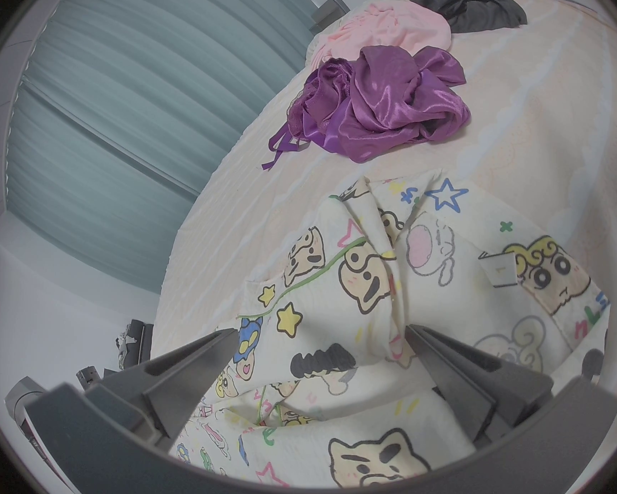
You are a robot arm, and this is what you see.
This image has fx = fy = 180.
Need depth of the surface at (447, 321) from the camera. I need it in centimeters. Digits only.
8.0
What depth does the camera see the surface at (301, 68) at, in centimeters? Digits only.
102.8
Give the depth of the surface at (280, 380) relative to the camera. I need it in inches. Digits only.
4.6
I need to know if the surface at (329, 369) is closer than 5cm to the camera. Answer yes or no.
no
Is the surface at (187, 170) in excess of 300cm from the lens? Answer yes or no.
no
